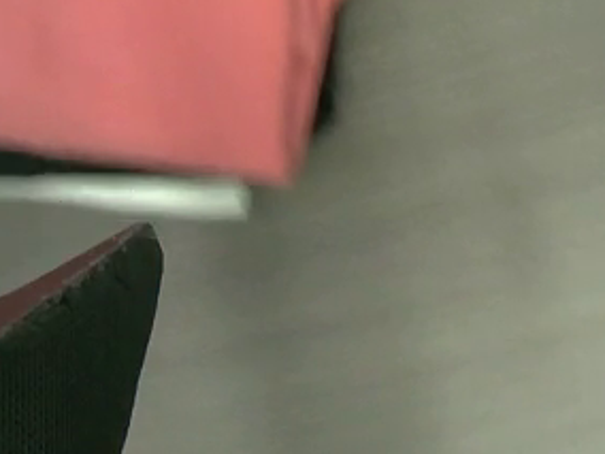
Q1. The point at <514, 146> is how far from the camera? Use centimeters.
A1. Estimated at 40.1 centimeters.

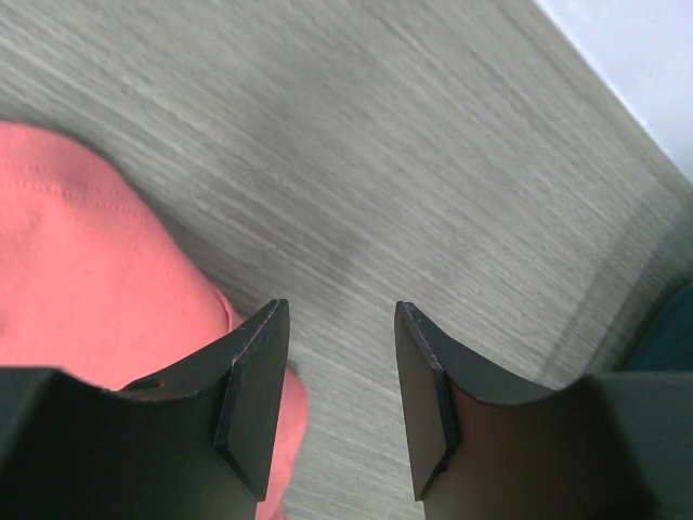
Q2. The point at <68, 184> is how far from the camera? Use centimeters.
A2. Estimated at 15.3 centimeters.

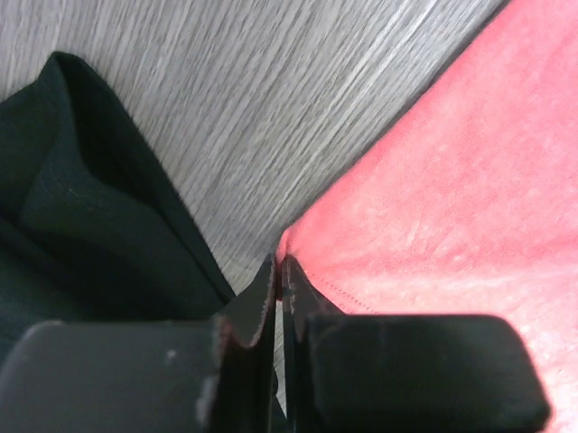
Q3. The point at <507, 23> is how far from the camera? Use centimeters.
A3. Estimated at 10.6 centimeters.

